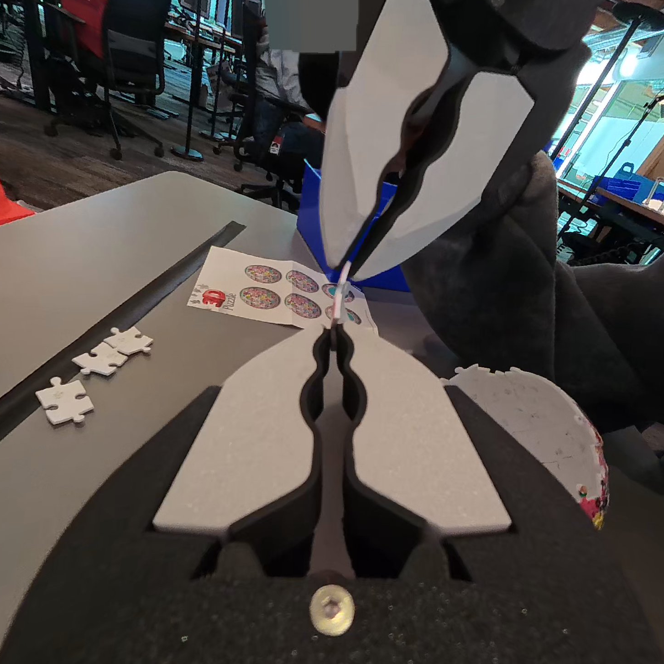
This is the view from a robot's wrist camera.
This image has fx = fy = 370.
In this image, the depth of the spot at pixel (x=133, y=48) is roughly two hundred thirty-eight centimetres.
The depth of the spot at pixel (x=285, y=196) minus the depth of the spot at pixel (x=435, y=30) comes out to two hundred forty-one centimetres.
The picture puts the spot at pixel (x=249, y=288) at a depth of forty-three centimetres.
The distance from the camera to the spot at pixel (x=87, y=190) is two hundred centimetres.
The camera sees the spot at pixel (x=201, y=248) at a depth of forty-seven centimetres.
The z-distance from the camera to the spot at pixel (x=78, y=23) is two hundred fifteen centimetres.
